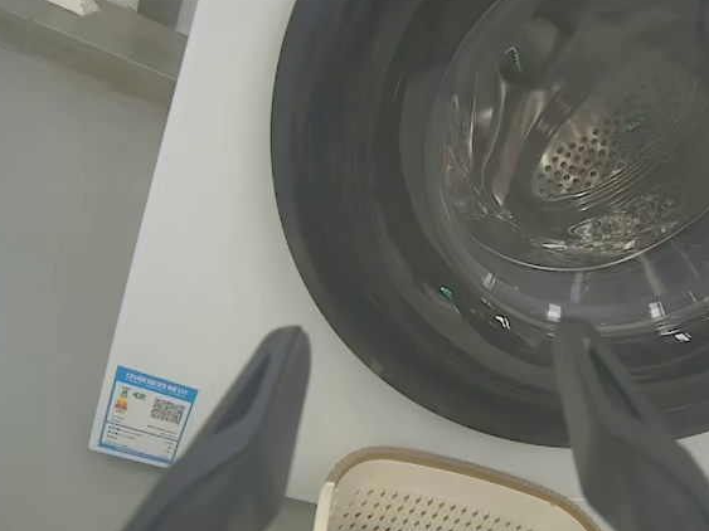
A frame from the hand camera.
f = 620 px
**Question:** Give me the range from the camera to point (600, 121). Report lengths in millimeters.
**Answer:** It's about 437 mm away.

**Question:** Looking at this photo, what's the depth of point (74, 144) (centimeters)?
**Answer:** It's 99.6 cm away.

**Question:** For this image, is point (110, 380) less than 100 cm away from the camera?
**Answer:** yes

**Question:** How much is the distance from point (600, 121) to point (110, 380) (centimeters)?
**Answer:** Best guess: 44.1 cm.

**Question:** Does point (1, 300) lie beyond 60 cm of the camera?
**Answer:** yes

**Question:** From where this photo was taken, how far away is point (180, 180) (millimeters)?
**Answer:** Maybe 439 mm.

